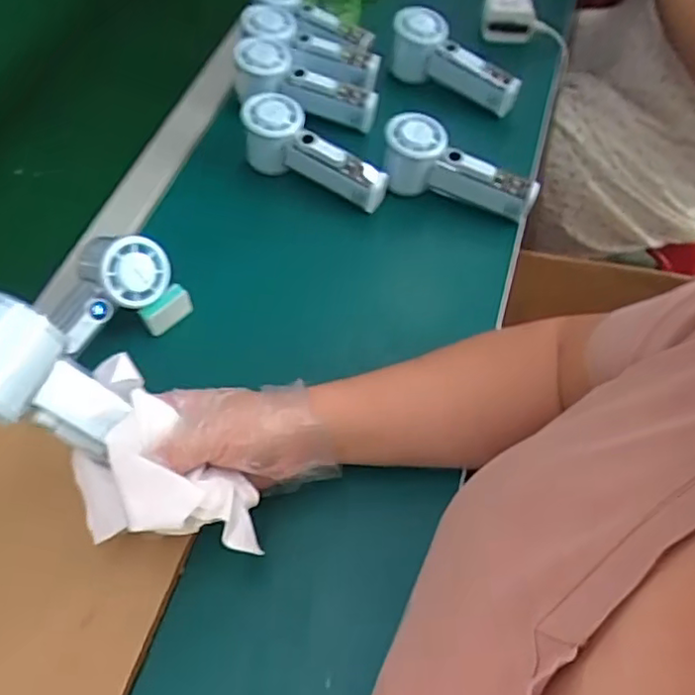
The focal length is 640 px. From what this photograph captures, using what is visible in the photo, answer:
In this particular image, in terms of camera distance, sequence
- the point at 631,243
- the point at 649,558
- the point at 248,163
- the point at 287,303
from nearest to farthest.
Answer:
the point at 649,558 → the point at 248,163 → the point at 287,303 → the point at 631,243

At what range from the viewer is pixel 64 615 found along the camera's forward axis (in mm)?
408

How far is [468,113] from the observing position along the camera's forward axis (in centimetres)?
72.8

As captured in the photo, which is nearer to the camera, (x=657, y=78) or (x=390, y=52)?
(x=390, y=52)

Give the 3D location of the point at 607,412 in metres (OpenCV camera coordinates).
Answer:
(0.129, 0.032, 0.316)

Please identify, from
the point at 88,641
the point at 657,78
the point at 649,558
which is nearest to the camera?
the point at 649,558

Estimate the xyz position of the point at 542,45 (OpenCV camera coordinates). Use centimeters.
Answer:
(23.5, -36.5, 77.0)

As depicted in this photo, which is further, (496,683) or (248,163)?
(248,163)

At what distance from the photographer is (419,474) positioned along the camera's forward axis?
1.559ft

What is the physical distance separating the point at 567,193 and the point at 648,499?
77.9 cm

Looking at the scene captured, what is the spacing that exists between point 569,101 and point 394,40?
36.8 centimetres

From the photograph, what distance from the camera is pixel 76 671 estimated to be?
0.395 metres

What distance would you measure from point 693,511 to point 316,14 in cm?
68.1

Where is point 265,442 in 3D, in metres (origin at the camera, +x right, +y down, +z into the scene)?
(-0.051, 0.058, 0.395)

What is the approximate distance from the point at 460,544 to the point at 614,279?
0.845 metres

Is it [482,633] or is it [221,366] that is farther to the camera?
[221,366]

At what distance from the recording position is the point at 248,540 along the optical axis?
0.387m

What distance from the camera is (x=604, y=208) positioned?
3.092 ft

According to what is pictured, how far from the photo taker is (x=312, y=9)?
0.732m

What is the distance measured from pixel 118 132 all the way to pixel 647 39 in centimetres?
116.9

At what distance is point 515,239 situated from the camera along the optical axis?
62.7 centimetres

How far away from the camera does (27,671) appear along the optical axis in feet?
1.289

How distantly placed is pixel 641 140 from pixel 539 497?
0.780m
